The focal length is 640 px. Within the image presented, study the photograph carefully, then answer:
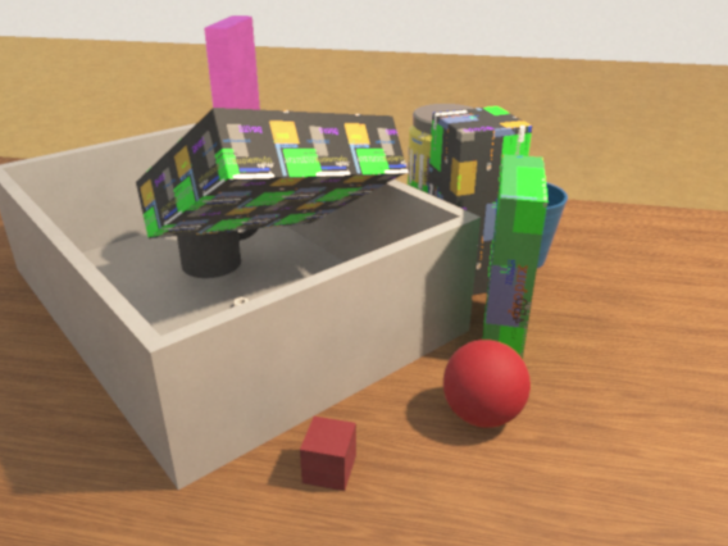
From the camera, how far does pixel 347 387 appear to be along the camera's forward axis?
531 mm

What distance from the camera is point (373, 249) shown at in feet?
2.218

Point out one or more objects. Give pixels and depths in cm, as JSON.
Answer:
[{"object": "block", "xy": [328, 453], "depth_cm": 43.8}, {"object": "box", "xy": [267, 169], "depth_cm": 49.6}, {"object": "ball", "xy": [486, 383], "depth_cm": 46.8}]

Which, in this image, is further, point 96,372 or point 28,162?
point 28,162

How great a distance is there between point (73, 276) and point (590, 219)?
2.028 feet

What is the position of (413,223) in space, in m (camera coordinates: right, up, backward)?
(0.047, 0.047, -0.612)

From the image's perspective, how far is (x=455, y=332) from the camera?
1.982ft

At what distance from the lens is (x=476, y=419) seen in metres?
0.480

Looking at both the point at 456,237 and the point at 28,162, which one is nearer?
the point at 456,237

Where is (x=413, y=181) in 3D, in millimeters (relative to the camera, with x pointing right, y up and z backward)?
(56, 104, -730)

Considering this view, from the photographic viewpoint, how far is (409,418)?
0.515 m

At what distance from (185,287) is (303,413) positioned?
24.1 cm

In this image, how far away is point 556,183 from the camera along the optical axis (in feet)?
8.677

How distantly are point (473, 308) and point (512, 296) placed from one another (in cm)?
12.1

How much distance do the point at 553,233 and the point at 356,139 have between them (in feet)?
0.858

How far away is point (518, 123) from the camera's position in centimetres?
59.8

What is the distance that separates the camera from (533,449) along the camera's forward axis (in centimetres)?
48.6
